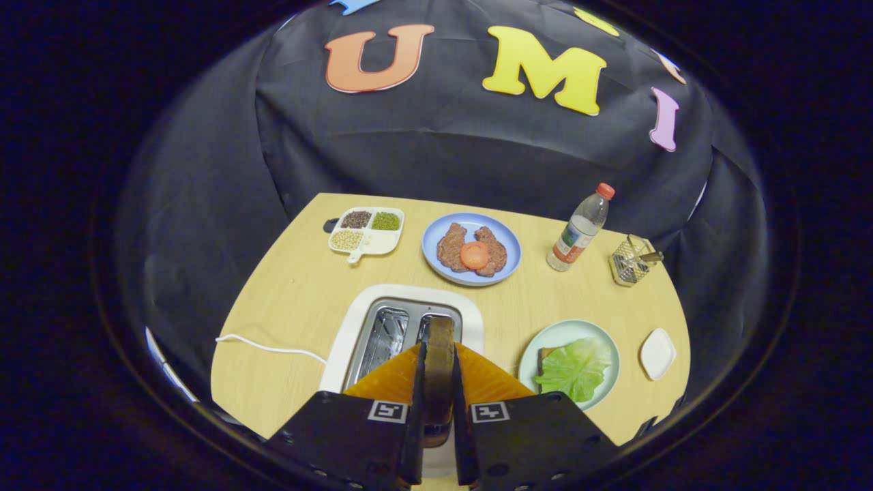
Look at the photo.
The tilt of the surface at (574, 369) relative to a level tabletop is 1 deg.
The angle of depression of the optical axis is 46 deg.
